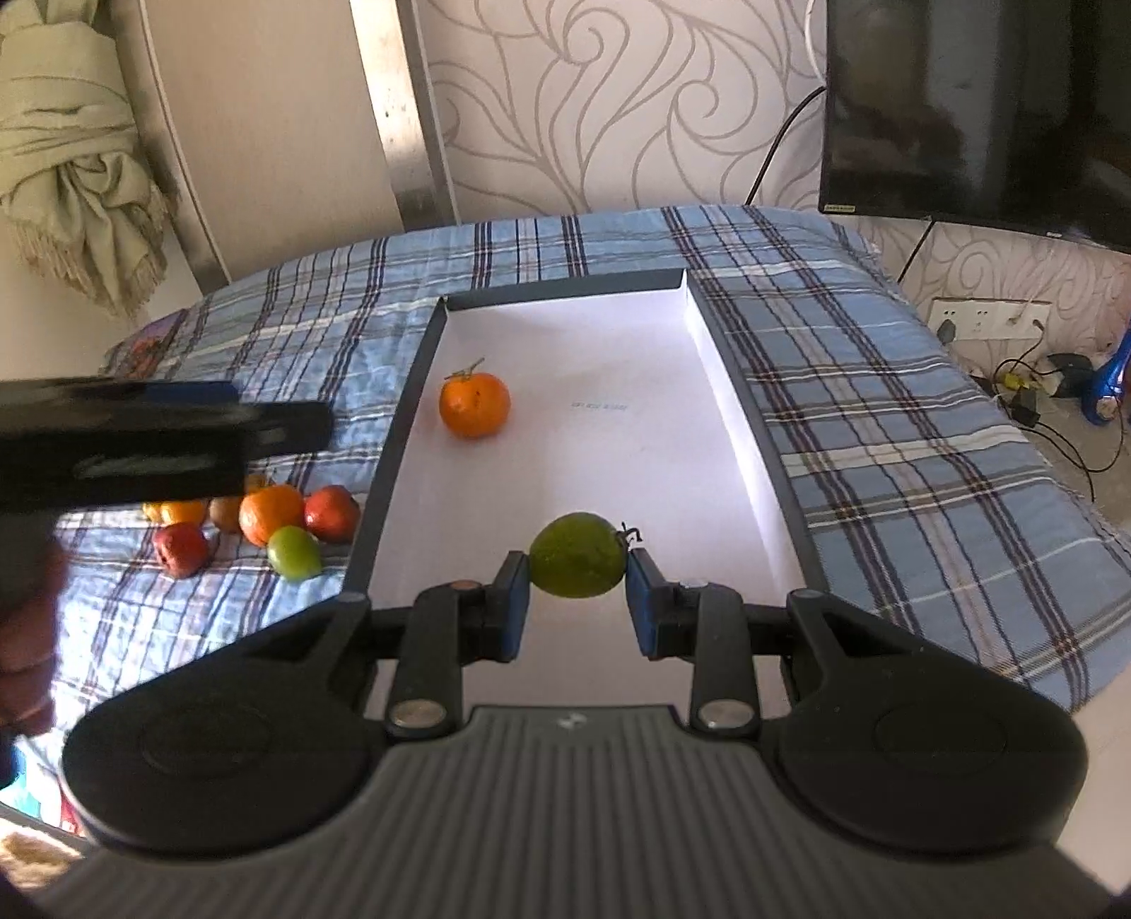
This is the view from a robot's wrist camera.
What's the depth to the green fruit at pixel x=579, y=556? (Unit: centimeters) 13.8
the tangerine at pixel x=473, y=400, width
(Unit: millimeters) 39
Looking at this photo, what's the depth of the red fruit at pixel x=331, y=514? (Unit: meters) 0.237
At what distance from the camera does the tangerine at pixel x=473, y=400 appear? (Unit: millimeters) 269
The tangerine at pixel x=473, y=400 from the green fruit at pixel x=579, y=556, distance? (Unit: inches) 6.0
